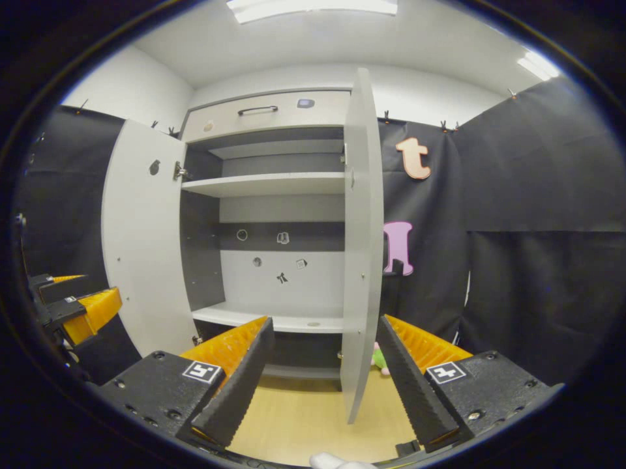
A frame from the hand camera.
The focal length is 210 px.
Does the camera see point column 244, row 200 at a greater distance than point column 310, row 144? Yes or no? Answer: yes
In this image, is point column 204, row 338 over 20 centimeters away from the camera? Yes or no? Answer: yes
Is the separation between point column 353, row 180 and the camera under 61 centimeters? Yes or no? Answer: yes
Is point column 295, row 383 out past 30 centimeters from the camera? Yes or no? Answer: yes
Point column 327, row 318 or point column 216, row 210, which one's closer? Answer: point column 327, row 318
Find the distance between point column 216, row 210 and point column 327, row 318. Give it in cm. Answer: 46.3
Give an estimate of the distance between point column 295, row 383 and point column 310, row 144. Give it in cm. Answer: 72.0
